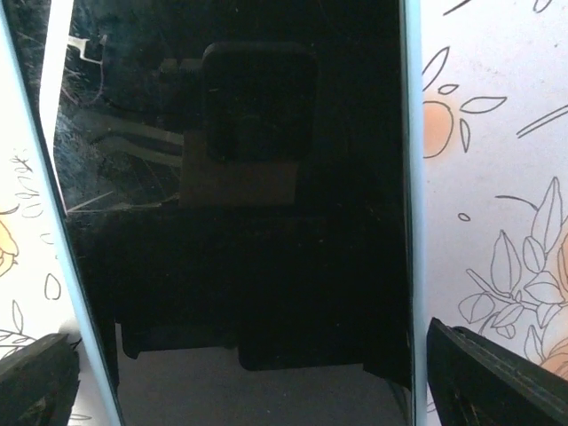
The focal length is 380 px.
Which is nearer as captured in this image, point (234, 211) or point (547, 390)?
point (547, 390)

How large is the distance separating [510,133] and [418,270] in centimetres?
3.8

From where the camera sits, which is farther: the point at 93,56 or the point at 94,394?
the point at 94,394

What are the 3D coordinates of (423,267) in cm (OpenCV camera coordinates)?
(3.5, 1.4, 9.9)

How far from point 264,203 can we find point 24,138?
0.05 metres

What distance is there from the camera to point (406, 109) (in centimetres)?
8.8

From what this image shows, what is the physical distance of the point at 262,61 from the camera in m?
0.08

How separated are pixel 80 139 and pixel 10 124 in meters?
0.01

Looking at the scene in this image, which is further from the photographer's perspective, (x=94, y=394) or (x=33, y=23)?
(x=94, y=394)

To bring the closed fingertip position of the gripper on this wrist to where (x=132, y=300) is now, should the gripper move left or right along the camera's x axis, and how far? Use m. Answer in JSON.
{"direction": "left", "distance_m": 0.030}

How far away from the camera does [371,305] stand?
0.10 m

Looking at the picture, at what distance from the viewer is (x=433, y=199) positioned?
0.10 metres

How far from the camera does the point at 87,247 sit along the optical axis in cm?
8.4

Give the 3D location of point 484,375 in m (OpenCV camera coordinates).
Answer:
(0.040, 0.033, 0.080)

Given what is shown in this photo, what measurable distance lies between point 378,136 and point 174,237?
0.05 m

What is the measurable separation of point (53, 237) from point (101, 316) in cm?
2.2

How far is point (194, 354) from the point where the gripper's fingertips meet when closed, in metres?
0.02

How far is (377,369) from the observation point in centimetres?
10.3

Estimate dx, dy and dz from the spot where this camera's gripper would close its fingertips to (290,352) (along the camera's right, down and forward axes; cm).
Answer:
(0.8, 0.1, 0.3)

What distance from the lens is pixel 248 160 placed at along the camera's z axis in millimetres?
85

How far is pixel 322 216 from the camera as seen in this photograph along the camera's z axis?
0.09 metres

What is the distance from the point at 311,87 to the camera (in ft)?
0.27

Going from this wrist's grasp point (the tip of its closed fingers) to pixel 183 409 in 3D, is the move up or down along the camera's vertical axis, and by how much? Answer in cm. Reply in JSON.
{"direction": "down", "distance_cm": 1.7}

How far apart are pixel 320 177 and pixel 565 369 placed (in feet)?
0.31

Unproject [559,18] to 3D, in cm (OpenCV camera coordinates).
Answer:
(5.9, -4.2, 8.8)
